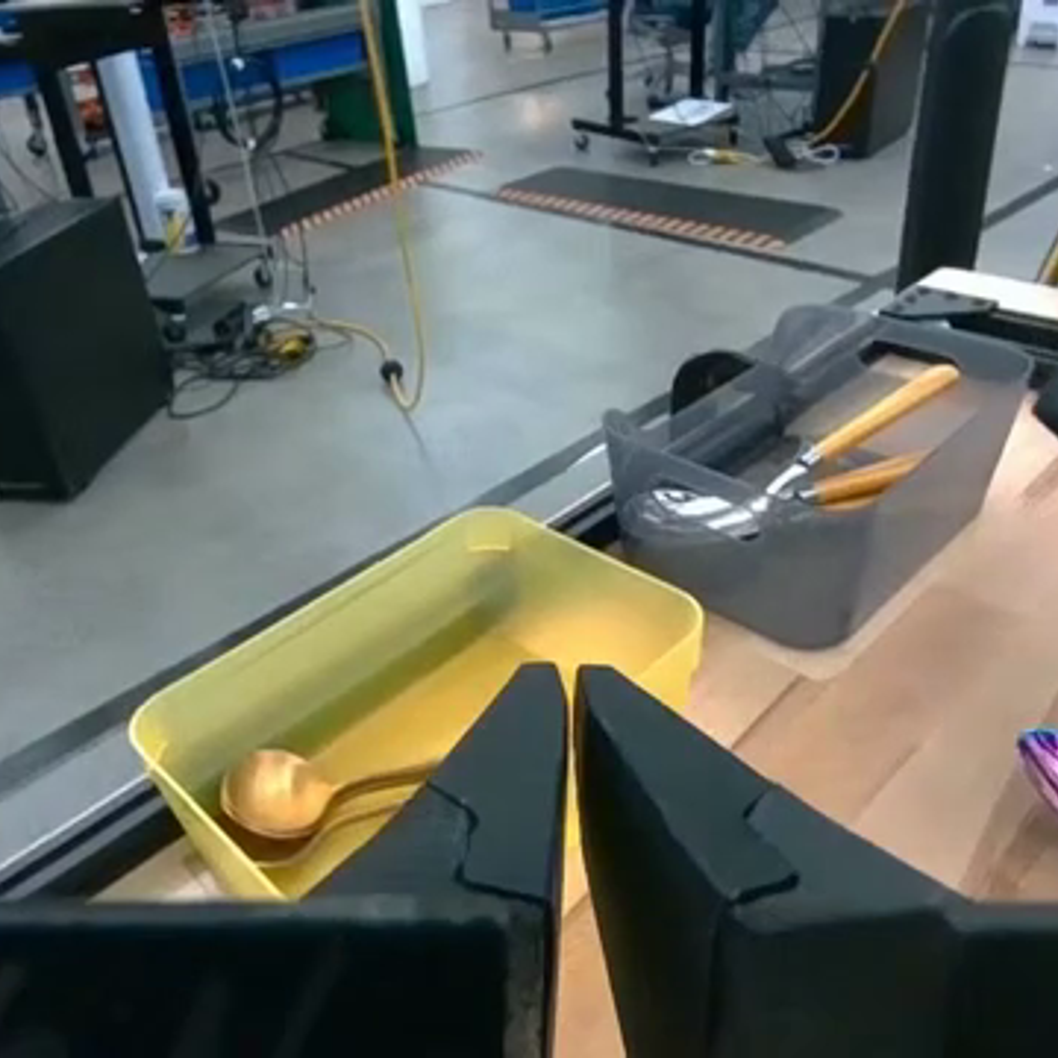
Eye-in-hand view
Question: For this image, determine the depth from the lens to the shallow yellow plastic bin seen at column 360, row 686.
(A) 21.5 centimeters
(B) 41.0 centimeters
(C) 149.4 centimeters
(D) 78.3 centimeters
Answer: (B)

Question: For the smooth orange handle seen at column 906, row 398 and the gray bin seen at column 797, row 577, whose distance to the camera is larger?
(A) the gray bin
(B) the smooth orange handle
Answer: (B)

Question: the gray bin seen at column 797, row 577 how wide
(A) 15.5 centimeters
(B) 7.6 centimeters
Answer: (A)

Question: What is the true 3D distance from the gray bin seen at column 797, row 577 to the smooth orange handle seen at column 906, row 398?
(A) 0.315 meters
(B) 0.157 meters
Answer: (B)

